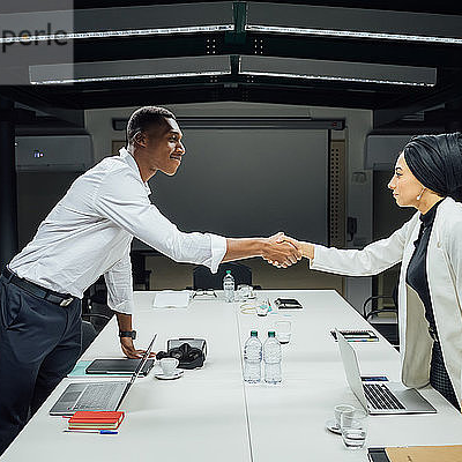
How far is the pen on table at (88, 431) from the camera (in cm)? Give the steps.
Endpoints: (64, 431), (118, 432)
Real size ≈ 18.8 cm
Apparent size = √((118 - 64)² + (432 - 431)²) = 54 px
Focal length ≈ 700 px
Distance = focal length · real size / apparent size = 700 · 18.8 / 54 = 243.7 cm
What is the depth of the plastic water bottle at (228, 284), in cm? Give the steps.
Endpoints: (228, 269), (229, 302)
Real size ≈ 25.2 cm
Apparent size = √((229 - 228)² + (302 - 269)²) = 33 px
Distance = focal length · real size / apparent size = 700 · 25.2 / 33 = 534.5 cm
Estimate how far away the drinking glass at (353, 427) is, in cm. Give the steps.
Endpoints: (351, 409), (356, 449)
Real size ≈ 13.5 cm
Apparent size = √((356 - 351)² + (449 - 409)²) = 40 px
Distance = focal length · real size / apparent size = 700 · 13.5 / 40 = 236.2 cm
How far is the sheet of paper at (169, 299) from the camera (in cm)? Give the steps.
Endpoints: (153, 299), (191, 299)
Real size ≈ 28.2 cm
Apparent size = 191 - 153 = 38 px
Distance = focal length · real size / apparent size = 700 · 28.2 / 38 = 519.5 cm
